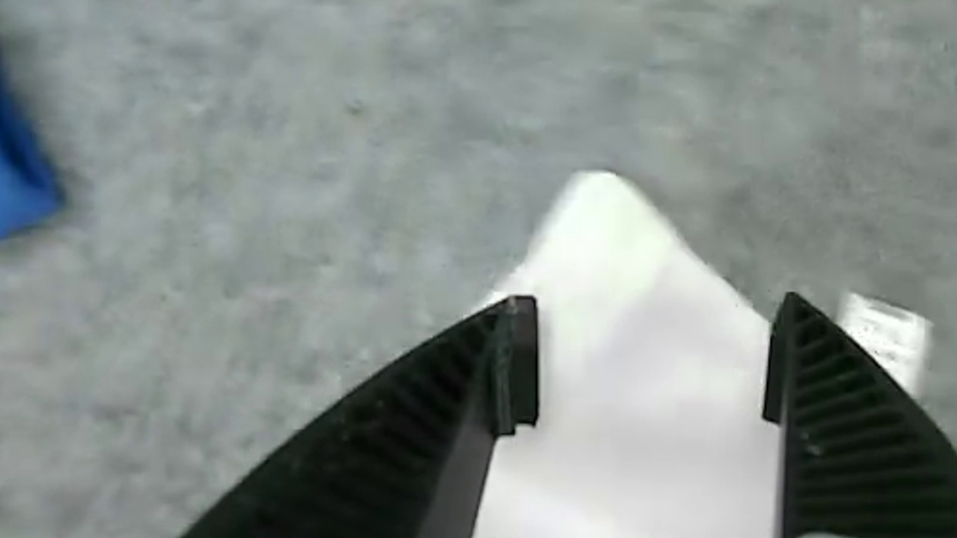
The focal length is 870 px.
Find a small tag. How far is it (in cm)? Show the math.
Position in the image: (883, 336)
Opposite edges: (852, 292), (925, 362)
Size in pixels = sqrt((925 - 852)**2 + (362 - 292)**2) = 101 px
True size ~ 1.8 cm
Distance = focal length * true size / size in pixels = 870 * 1.8 / 101 = 15.5 cm
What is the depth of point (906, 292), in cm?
14.9
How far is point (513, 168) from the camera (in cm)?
13.9
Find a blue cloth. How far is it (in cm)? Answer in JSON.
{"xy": [4, 174], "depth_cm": 12.4}
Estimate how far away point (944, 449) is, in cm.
9.3
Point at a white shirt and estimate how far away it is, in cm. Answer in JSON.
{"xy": [614, 250], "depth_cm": 14.1}
